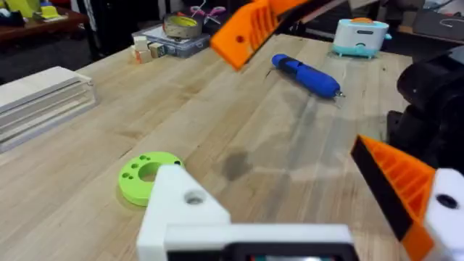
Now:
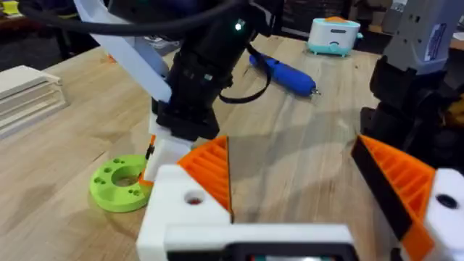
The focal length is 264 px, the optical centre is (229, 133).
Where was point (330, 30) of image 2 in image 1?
[357, 31]
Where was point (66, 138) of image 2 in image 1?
[95, 135]
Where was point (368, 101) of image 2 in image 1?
[395, 105]
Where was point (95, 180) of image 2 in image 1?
[123, 175]
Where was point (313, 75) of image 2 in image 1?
[337, 77]
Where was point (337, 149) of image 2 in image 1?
hidden
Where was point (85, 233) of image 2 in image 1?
[112, 225]
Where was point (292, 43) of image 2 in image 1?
[316, 44]
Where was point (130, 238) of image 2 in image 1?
hidden
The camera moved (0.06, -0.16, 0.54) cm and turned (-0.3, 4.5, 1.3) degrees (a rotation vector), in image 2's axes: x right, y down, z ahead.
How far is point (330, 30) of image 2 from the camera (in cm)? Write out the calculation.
In image 1: (357, 31)
Lens distortion: small
Corrected for the turn = (357, 31) rotated by (0.3, -4.5, -1.3) degrees = (330, 30)
Parallax in x = 330 - 330 = 0 px, too small to triangulate
Depth ~ 75.4 cm
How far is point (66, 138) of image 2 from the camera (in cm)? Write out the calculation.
In image 1: (95, 135)
Lens distortion: small
Corrected for the turn = (95, 135) rotated by (0.3, -4.5, -1.3) degrees = (68, 137)
Parallax in x = 68 - 66 = 2 px, too small to triangulate
Depth ~ 42.5 cm
